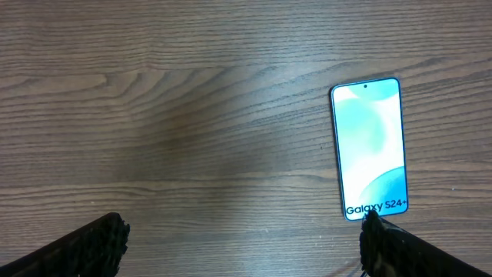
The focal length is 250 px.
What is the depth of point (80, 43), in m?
0.267
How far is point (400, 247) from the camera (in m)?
0.074
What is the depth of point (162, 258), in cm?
30.3
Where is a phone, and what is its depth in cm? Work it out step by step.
Location: (366, 101)
Opposite edges: (336, 152), (404, 145)
Apparent span = √((404 − 336)² + (152 − 145)²) = 68 px
Real span ≈ 7.7 cm
Distance = focal length × real span ÷ apparent span = 250 × 7.7 ÷ 68 = 28.3 cm
